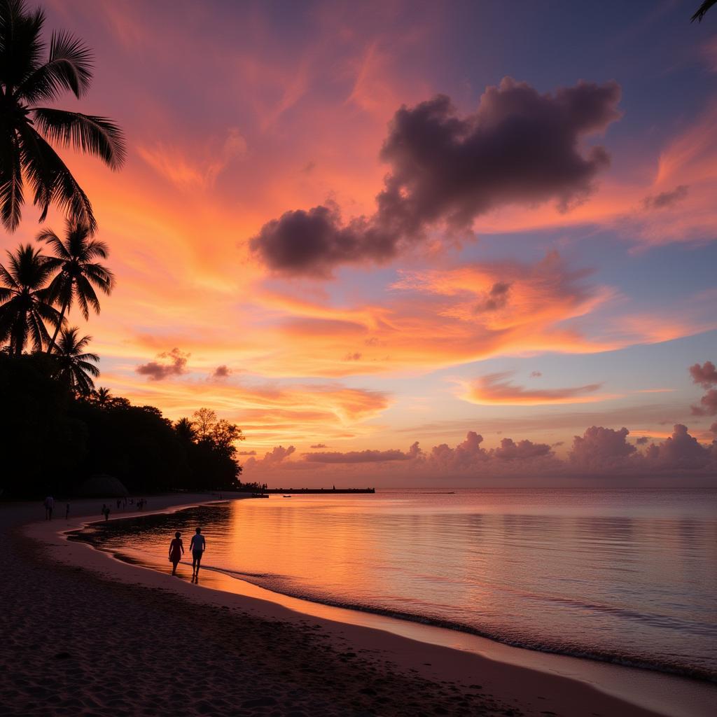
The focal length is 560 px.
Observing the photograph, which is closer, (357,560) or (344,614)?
(344,614)

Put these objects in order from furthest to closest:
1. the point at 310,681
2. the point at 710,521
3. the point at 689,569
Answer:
the point at 710,521 > the point at 689,569 > the point at 310,681

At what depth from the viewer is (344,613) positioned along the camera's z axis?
59.8 feet

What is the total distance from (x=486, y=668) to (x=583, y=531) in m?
47.5

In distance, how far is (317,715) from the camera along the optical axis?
8.08 meters

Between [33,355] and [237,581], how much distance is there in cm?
4265

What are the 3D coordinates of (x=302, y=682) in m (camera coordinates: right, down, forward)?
(-0.97, 5.64, 9.69)

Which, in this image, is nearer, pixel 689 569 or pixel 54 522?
pixel 689 569

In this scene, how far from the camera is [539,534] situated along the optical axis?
5000cm

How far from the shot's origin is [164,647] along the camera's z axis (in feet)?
36.7

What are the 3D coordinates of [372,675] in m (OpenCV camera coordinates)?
(0.26, 6.06, 10.63)

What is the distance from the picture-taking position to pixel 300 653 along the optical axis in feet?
38.8

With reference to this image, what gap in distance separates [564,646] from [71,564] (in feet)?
62.1

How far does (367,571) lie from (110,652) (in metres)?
19.1

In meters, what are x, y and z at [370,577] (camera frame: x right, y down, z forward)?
(0.54, 10.25, 26.06)

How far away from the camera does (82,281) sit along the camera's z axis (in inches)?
2051

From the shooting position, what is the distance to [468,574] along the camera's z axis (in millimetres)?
27188

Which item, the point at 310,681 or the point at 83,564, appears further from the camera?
the point at 83,564

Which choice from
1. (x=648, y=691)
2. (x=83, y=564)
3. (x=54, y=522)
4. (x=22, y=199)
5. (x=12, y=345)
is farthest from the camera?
(x=12, y=345)

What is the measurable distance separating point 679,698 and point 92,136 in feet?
73.3

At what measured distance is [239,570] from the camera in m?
27.8

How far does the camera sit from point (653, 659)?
13.9 m

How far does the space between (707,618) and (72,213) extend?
2584 centimetres
